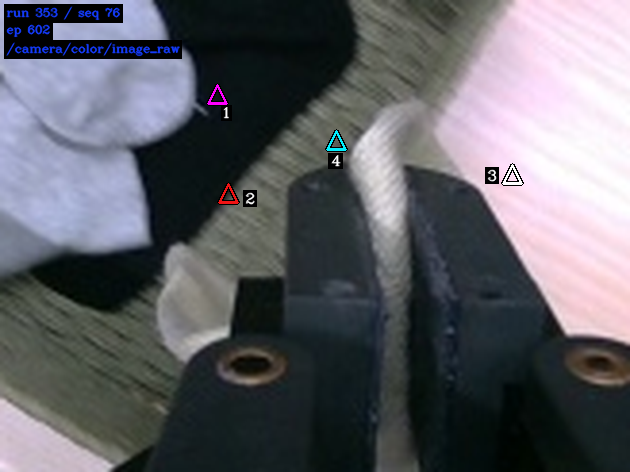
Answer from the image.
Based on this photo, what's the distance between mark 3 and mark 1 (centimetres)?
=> 14.2 centimetres.
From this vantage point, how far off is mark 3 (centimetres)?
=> 39.1 centimetres.
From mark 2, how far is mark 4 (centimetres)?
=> 5.5 centimetres.
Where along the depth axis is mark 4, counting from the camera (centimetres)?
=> 37.9 centimetres.
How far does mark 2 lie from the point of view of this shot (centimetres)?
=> 37.1 centimetres.
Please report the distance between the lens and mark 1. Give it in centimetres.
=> 37.1 centimetres.
